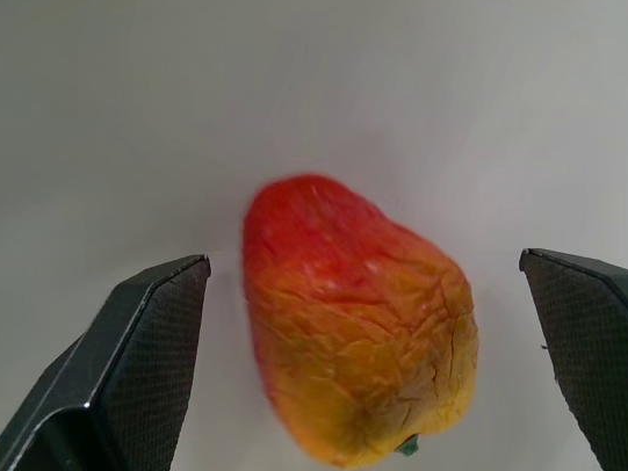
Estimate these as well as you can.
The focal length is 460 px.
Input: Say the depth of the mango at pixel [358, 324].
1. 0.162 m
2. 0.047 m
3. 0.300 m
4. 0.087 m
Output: 4.
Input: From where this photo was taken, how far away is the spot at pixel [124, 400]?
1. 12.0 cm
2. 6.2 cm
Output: 2.
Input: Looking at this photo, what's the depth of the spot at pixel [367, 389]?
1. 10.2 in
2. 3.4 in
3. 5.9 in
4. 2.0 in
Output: 2.
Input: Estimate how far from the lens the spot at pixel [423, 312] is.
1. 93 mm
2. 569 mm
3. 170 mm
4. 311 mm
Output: 1.
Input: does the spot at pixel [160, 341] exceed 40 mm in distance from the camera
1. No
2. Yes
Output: 2.
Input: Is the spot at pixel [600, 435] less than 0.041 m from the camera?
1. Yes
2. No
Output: 2.
